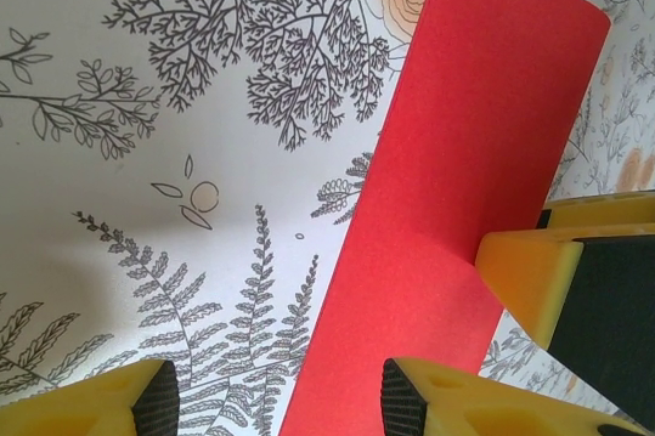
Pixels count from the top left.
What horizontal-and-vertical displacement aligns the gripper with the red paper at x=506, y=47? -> Move 7.8 cm right and 5.0 cm up.
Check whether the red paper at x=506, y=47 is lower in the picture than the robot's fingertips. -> No.
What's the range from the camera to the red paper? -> Approximately 16.1 cm.
